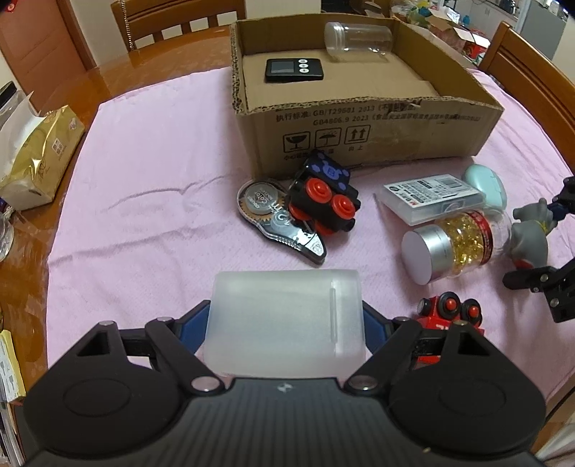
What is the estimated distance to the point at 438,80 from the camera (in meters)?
0.251

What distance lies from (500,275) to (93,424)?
274mm

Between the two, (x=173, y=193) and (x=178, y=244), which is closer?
(x=178, y=244)

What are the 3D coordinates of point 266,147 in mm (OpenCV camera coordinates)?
(-13, -68, 187)

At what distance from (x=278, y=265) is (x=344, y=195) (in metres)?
0.069

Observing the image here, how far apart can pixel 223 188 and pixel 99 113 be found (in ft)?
0.936

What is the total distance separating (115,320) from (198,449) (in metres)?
0.181

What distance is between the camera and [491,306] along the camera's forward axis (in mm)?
169

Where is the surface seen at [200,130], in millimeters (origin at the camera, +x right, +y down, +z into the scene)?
(-90, -118, 259)

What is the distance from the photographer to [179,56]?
1.199 feet

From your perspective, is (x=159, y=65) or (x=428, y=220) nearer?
(x=428, y=220)

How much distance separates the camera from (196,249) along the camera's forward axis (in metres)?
0.200

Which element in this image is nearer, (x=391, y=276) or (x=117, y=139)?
(x=391, y=276)

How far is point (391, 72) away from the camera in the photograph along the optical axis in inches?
11.37

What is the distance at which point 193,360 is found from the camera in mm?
69

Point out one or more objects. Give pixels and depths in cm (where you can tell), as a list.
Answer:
- frosted white plastic box (288, 320): 12.7 cm
- open cardboard box (359, 137): 19.2 cm
- clear jar (358, 38)
- black timer (295, 70): 26.8 cm
- tape dispenser (273, 212): 19.9 cm

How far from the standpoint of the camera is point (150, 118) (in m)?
0.277

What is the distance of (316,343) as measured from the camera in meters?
0.119
